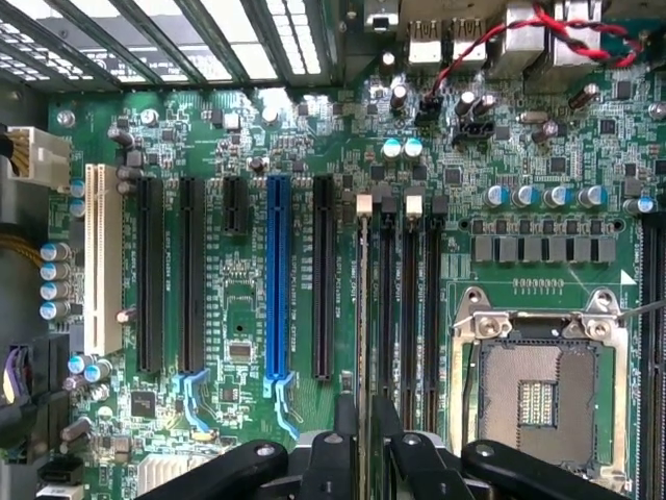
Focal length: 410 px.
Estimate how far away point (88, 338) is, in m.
0.182
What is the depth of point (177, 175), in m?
0.194
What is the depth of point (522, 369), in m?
0.181
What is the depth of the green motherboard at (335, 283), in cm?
18.8
